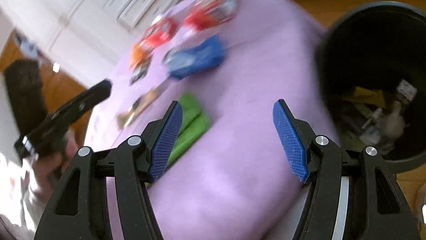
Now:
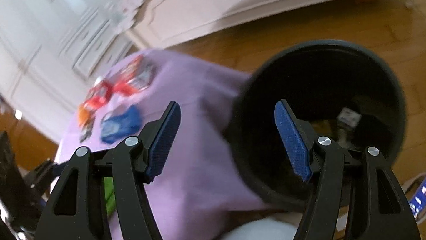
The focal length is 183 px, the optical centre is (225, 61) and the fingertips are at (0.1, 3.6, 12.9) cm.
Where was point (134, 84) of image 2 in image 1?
[214, 14]
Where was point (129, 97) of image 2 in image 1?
[203, 30]
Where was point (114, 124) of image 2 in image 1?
[187, 56]
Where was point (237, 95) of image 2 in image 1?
[319, 44]
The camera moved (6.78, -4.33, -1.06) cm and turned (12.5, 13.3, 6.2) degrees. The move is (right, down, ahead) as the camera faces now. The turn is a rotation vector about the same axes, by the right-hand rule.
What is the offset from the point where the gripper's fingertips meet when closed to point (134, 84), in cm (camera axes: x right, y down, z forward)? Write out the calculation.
Match in image 1: (214, 14)
Lens distortion: too large to triangulate
Depth ≈ 26.4 cm
Right of the camera ≈ -14.4 cm
Down from the camera ≈ 3.7 cm
From the fingertips = (right, down, depth) − fingertips = (-14.4, 3.7, 26.4) − (0.1, 3.6, 12.9) = (-14.5, 0.1, 13.5) cm
Would closing now pinch that exact spot? no
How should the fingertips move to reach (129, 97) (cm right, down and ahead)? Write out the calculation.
Match in image 1: (203, 30)
Lens distortion: too large to triangulate
Depth ≈ 29.6 cm
Right of the camera ≈ -17.5 cm
Down from the camera ≈ 6.6 cm
From the fingertips = (right, down, depth) − fingertips = (-17.5, 6.6, 29.6) − (0.1, 3.6, 12.9) = (-17.6, 3.0, 16.7) cm
Would closing now pinch that exact spot? no
